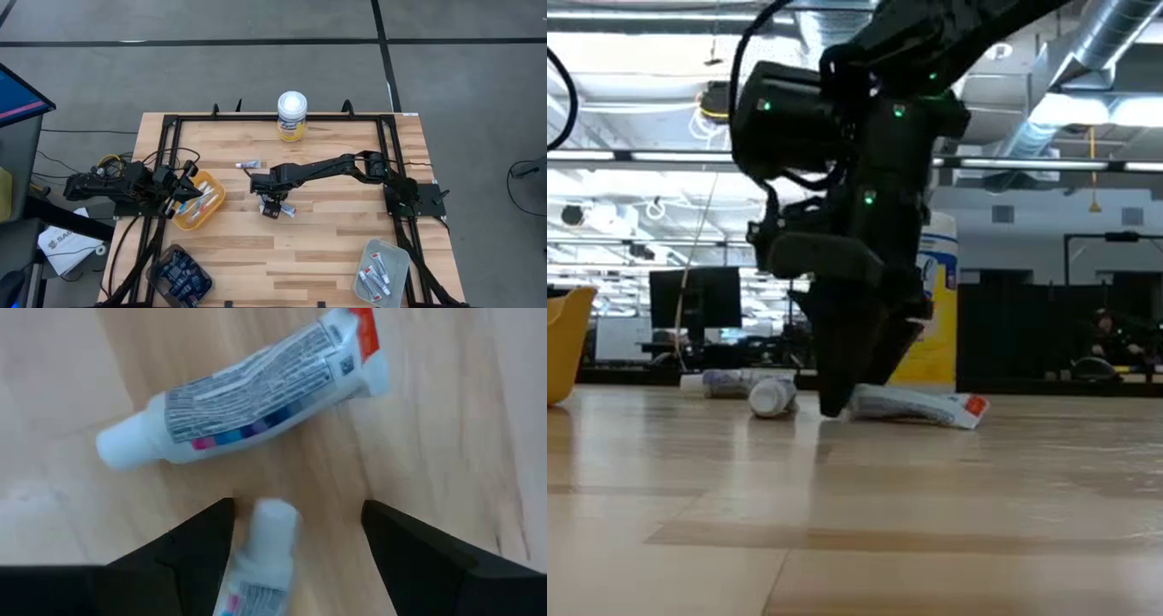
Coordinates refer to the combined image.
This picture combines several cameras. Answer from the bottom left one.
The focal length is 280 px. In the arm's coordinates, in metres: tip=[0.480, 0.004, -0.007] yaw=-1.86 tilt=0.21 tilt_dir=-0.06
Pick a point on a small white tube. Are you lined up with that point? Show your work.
Small white tube: at (260, 556)
Spot straight below the gripper: (300, 506)
Gap right in the picture ≈ -0.015 m
Gap up in the picture ≈ -0.016 m
Picture right, in the arm's axes = (cos(yaw), sin(yaw)) = (cos(-1.86), sin(-1.86)) = (-0.285, -0.958)
Picture up, in the arm's axes = (-sin(yaw), cos(yaw)) = (0.958, -0.285)
Move = gap right × picture right + gap up × picture up = -0.015 × (-0.285, -0.958) + (-0.016) × (0.958, -0.285) = (-0.011, 0.019) m
Target = tip + move = (0.480, 0.004) + (-0.011, 0.019) = (0.469, 0.023) m
Length of the move = √((-0.011)² + 0.019²) = 0.022 m
Lined up (within 0.02 m)? 0.022 ≥ 0.02, so no
